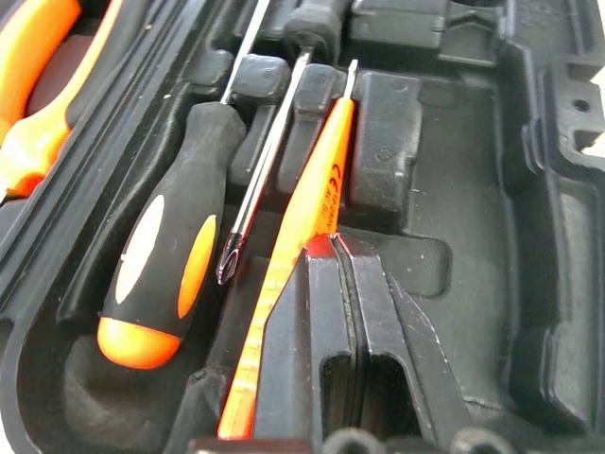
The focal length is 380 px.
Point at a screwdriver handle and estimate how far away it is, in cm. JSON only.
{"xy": [161, 273], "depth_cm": 9.9}
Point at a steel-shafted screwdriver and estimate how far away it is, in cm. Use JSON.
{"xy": [312, 212], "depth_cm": 10.4}
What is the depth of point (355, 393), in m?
0.064
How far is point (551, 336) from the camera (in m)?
0.089
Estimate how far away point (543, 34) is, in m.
0.129
